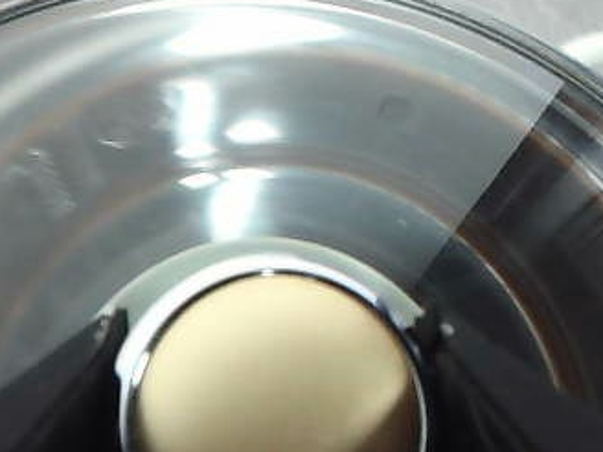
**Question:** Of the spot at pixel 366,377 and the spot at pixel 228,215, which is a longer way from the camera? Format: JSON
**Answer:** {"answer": "spot at pixel 228,215"}

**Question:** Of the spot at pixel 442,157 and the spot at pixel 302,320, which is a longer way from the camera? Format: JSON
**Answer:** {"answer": "spot at pixel 442,157"}

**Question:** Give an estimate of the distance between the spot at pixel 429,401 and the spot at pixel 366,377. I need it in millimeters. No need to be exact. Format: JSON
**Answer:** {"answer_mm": 13}

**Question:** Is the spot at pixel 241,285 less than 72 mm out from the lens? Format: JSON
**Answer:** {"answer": false}

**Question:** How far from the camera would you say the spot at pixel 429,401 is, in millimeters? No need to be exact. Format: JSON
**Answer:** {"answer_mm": 118}

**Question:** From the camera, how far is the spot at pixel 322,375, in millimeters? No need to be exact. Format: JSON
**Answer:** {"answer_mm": 109}

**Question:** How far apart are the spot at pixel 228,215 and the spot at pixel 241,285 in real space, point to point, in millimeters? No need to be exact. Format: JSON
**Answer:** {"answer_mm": 95}

